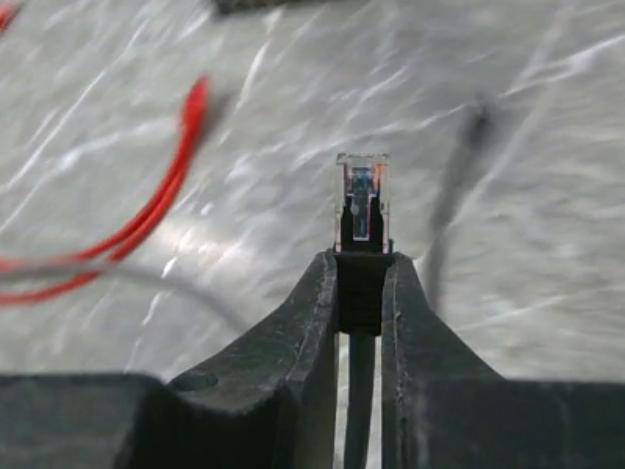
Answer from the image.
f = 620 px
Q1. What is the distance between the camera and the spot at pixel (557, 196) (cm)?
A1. approximately 38.4 cm

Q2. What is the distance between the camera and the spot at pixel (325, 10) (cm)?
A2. approximately 46.6 cm

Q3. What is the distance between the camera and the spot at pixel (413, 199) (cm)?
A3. approximately 40.8 cm

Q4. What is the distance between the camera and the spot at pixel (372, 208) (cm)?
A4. approximately 13.6 cm

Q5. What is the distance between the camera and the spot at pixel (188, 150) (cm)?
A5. approximately 45.2 cm

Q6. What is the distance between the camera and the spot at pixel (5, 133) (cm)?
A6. approximately 50.2 cm

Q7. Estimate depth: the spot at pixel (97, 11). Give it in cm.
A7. approximately 51.7 cm

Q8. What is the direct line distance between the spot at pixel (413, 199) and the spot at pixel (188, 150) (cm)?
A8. approximately 16.6 cm

